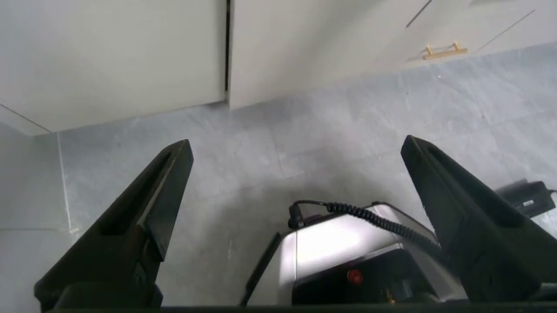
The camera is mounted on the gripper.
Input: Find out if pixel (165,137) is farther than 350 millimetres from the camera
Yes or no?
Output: Yes
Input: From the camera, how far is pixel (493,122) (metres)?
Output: Its depth is about 1.010 metres.
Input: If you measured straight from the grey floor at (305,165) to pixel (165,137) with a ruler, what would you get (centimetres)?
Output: About 39.1 centimetres apart.
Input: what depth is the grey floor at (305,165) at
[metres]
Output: That's 0.823 metres.
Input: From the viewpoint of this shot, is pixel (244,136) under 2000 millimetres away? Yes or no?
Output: Yes
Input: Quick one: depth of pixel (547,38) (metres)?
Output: The camera is 0.997 metres from pixel (547,38).
